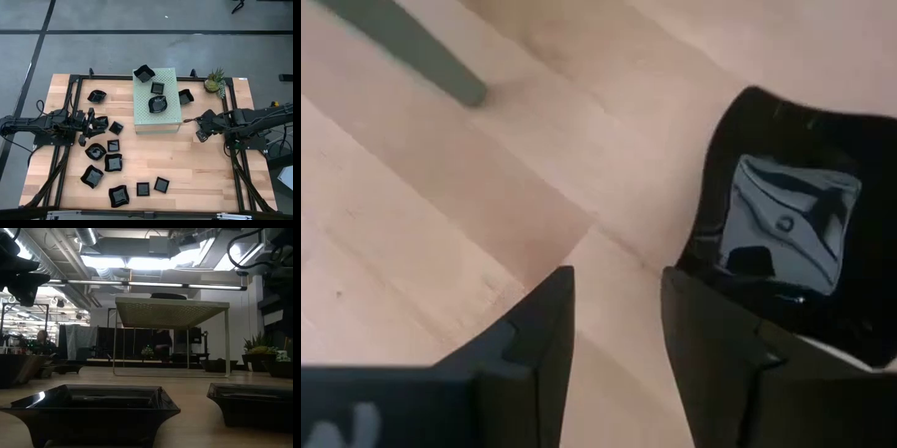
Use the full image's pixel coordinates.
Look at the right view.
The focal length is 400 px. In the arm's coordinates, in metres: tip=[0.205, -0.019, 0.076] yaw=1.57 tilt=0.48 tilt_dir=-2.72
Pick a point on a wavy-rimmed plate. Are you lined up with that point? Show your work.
Wavy-rimmed plate: pixel (820, 237)
Spot straight below the gripper: (644, 275)
Gap right in the picture ≈ 0.074 m
Gap up in the picture ≈ 0.017 m
Picture right, in the arm's axes = (cos(yaw), sin(yaw)) = (cos(1.57), sin(1.57)) = (0.001, 1.000)
Picture up, in the arm's axes = (-sin(yaw), cos(yaw)) = (-1.000, 0.001)
Move = gap right × picture right + gap up × picture up = 0.074 × (0.001, 1.000) + 0.017 × (-1.000, 0.001) = (-0.017, 0.074) m
Target = tip + move = (0.205, -0.019) + (-0.017, 0.074) = (0.188, 0.055) m
Distance to move = √((-0.017)² + 0.074²) = 0.076 m
Lined up (within 0.02 m)? 0.076 ≥ 0.02, so no
